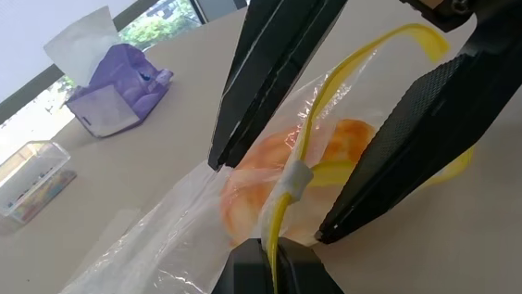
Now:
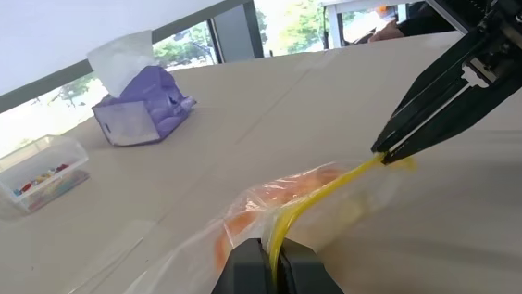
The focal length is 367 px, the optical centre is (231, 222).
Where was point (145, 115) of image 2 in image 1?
[119, 98]
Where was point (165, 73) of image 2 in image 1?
[133, 50]
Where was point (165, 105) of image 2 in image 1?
[137, 83]
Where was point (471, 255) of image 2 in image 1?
[484, 175]
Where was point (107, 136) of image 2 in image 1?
[89, 130]
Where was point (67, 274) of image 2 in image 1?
[59, 279]
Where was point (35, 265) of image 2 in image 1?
[30, 276]
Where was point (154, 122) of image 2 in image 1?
[129, 104]
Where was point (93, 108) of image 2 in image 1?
[66, 103]
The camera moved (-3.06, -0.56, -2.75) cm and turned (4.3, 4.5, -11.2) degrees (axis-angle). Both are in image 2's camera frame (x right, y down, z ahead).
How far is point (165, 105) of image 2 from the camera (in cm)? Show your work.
In image 1: (137, 83)
Lens distortion: small
With the camera's turn undone = (137, 83) rotated by (-4.3, -4.5, 11.2) degrees = (135, 93)
Shift in x = 135 - 165 = -30 px
Pixels from centre = 135 - 231 = -96 px
Depth = (focal length × move right - pixels from centre × move ahead) / shift = (367 × (-3.06) - (-96) × (-2.75)) / (-30) = (-1123.02 - 264) / (-30) = -1387.02 / (-30) = 46.2 cm
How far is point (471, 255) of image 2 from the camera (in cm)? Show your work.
In image 1: (484, 175)
Lens distortion: small
With the camera's turn undone = (484, 175) rotated by (-4.3, -4.5, 11.2) degrees = (445, 249)
Shift in x = 445 - 471 = -26 px
Pixels from centre = 445 - 231 = 214 px
Depth = (focal length × move right - pixels from centre × move ahead) / shift = (367 × (-3.06) - 214 × (-2.75)) / (-26) = (-1123.02 - (-588.5)) / (-26) = -534.52 / (-26) = 20.6 cm
